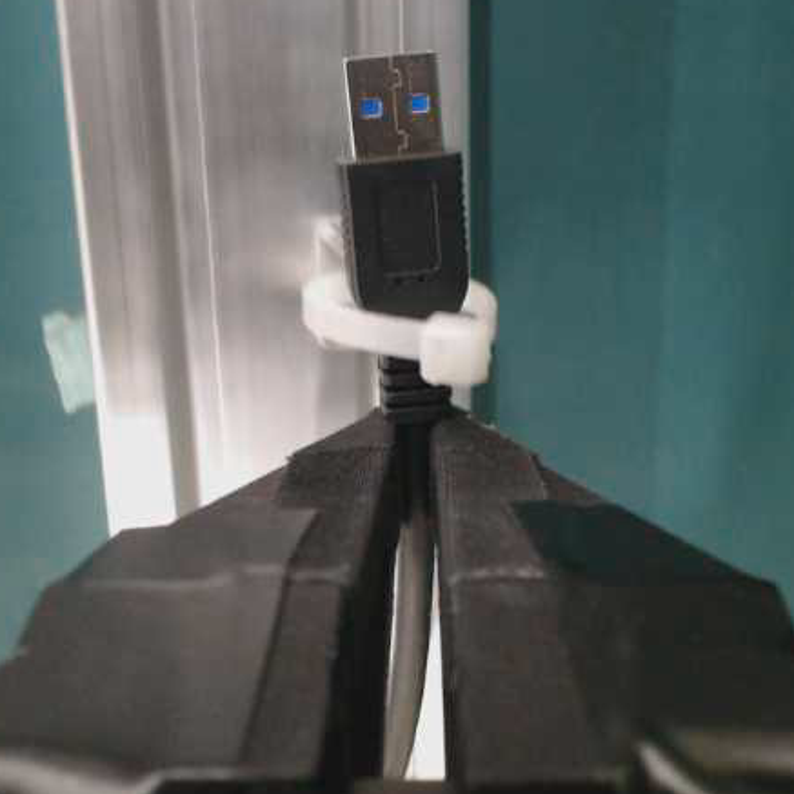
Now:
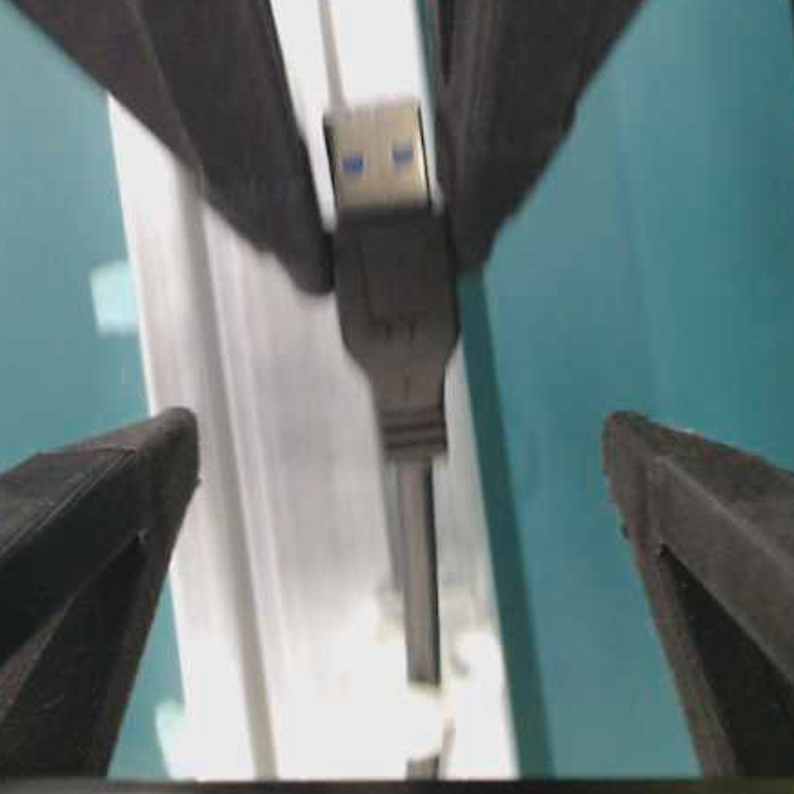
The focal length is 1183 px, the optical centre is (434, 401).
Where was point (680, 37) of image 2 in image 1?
out of view
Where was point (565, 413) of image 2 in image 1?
[563, 15]
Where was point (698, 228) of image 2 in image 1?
out of view
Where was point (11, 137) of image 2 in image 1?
out of view
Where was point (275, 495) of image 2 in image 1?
[198, 71]
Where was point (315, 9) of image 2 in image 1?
out of view
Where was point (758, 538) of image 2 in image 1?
on the gripper
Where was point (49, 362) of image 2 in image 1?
out of view
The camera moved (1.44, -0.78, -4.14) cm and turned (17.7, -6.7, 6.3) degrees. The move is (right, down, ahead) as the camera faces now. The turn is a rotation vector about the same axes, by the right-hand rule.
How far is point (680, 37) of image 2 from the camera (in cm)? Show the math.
Same point in image 1: out of view, so can't triangulate
Depth ≈ 25.7 cm
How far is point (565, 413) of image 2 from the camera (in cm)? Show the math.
Same point in image 1: (563, 15)
Lens distortion: small
Corrected for the turn = (563, 15) rotated by (-17.7, 6.7, -6.3) degrees = (673, 371)
Shift in x = 673 − 565 = 108 px
Pixels from centre = 673 − 434 = 239 px
Depth = (focal length × move right − pixels from centre × move ahead) ÷ shift = (1183 × 1.44 − 239 × (-4.14)) ÷ 108 = (1703.52 − (-989.46)) ÷ 108 = 2692.98 ÷ 108 = 24.9 cm
